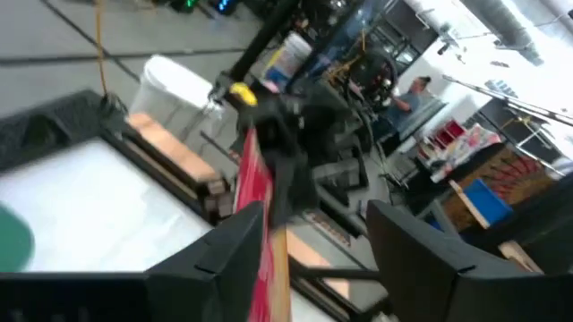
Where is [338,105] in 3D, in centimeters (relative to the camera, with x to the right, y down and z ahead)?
(6.1, -7.1, 35.5)

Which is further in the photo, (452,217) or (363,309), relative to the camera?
(452,217)

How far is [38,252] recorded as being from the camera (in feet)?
1.284

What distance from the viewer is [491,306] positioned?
0.158 feet

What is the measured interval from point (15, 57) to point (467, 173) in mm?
4072

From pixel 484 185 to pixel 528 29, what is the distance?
1.778 metres

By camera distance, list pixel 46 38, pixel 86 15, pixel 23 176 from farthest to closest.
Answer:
pixel 86 15, pixel 46 38, pixel 23 176

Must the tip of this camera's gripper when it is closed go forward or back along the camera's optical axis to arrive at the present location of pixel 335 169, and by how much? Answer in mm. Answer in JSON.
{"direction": "forward", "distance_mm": 193}

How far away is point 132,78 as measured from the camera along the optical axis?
2272 mm

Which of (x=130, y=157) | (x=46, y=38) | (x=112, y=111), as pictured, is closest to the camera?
(x=130, y=157)

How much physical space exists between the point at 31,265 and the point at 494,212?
117.26 inches

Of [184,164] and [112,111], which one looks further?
[112,111]

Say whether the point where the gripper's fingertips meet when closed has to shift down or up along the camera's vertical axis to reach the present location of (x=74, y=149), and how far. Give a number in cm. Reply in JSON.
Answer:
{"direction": "up", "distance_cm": 4.6}

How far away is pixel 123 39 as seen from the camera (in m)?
2.552

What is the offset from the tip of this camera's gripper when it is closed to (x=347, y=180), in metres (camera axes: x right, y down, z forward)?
(0.052, -0.002, 0.198)

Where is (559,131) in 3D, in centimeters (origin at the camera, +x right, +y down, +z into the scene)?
(326.0, -38.6, 346.1)

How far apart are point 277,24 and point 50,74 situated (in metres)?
1.652

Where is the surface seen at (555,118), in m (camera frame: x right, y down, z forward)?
(3.192, -0.544, 3.434)

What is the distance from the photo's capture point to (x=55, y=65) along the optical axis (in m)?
1.814

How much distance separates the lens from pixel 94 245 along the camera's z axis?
1.459ft

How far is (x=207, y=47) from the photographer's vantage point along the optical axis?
383.3 cm

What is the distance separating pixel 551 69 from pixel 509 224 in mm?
1945

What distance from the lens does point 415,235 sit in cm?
7.4

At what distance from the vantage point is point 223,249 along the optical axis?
69 millimetres

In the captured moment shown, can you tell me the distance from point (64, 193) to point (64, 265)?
12.9 cm

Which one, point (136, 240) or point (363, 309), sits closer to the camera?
point (136, 240)

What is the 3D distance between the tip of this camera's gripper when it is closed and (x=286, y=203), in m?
0.144
